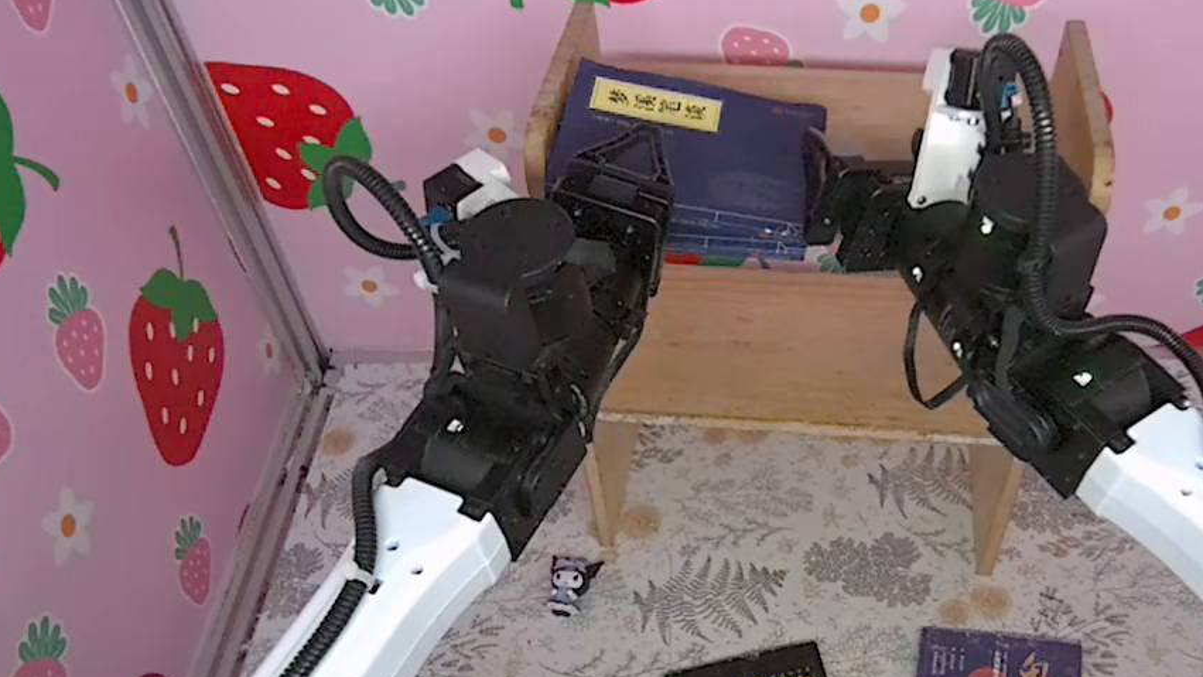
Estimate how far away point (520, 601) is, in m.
1.029
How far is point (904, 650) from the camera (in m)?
0.994
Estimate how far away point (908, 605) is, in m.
1.027
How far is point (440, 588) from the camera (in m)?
0.496
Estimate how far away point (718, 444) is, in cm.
115.6
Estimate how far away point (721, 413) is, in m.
0.902
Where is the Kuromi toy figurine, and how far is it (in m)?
(568, 577), 1.011 m
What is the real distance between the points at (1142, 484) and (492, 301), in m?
0.334
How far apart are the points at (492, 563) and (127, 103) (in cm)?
69.3
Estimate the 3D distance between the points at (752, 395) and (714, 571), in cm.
21.9
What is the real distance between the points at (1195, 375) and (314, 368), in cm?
104.1
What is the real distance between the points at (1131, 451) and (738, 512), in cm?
61.2
